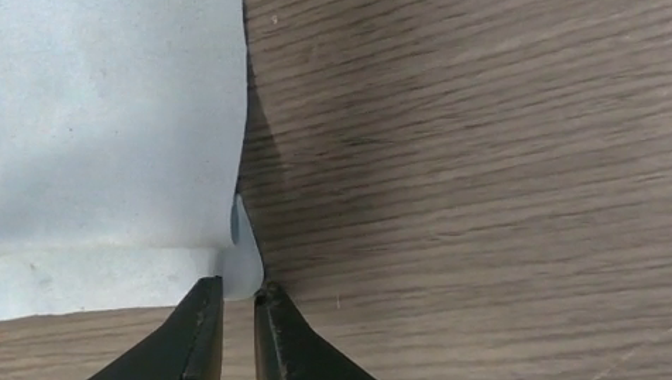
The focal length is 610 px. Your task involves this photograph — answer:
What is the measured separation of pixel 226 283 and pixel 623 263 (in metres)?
0.09

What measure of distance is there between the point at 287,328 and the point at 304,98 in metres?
0.05

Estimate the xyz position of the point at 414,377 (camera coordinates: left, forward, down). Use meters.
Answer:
(-0.019, 0.153, 0.046)

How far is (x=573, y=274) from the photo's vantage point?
13.4cm

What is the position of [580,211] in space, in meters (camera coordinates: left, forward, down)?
(-0.047, 0.127, 0.004)

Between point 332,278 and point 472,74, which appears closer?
point 472,74

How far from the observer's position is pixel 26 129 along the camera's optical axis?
5.39 inches

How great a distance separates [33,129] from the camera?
137 millimetres

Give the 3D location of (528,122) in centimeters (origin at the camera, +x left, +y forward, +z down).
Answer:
(-3.5, 12.1, -1.2)

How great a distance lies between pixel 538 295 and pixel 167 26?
9.7cm

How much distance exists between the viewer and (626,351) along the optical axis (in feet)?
0.46

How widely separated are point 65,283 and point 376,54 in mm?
103

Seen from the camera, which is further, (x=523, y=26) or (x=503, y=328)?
(x=503, y=328)

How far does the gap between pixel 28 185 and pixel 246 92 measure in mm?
63

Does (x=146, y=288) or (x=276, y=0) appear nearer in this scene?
(x=276, y=0)

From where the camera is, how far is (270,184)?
135 millimetres

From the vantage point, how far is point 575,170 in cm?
12.4

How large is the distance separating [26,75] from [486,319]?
0.387 ft

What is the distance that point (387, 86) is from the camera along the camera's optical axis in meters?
0.12

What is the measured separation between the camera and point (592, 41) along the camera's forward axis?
11.3 cm

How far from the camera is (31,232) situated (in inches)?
5.92
